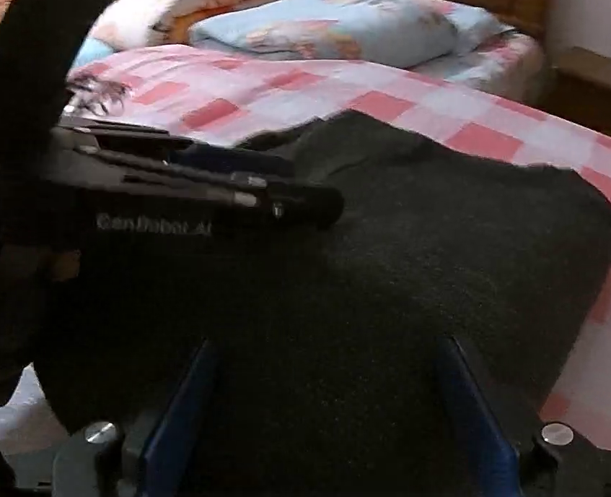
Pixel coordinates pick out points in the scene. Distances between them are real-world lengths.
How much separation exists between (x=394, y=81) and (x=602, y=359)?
0.376m

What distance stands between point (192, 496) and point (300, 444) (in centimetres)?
3.2

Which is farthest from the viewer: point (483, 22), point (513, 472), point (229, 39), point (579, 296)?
point (483, 22)

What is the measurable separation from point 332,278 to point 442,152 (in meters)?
0.138

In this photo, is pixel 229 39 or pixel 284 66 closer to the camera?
pixel 284 66

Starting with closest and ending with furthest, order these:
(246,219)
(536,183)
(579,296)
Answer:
(246,219)
(579,296)
(536,183)

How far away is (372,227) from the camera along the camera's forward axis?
0.184 metres

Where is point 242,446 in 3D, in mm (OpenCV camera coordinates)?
(-16, 51, 106)

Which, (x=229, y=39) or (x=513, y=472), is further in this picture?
(x=229, y=39)

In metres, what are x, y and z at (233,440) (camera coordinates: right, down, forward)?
(-0.019, 0.050, 0.108)

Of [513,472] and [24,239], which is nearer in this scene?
[513,472]

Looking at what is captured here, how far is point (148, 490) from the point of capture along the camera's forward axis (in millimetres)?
67

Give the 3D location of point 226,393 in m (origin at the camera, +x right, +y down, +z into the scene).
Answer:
(-0.023, 0.041, 0.120)

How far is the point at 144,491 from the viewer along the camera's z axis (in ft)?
0.218

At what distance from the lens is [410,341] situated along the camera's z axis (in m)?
0.130

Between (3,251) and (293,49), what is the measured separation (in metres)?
0.870

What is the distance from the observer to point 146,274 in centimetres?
15.9

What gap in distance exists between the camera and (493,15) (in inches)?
55.14

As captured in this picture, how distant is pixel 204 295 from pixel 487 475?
0.108m

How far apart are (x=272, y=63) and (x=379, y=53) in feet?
1.709

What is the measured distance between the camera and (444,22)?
1.085 m

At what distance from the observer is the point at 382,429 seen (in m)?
0.109

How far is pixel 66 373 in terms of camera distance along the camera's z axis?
13.8 cm
